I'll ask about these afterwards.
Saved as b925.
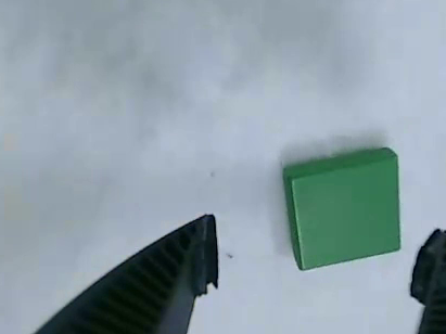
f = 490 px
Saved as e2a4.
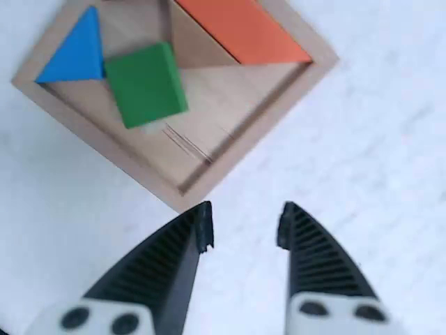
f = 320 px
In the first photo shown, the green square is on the right.
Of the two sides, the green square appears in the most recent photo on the left.
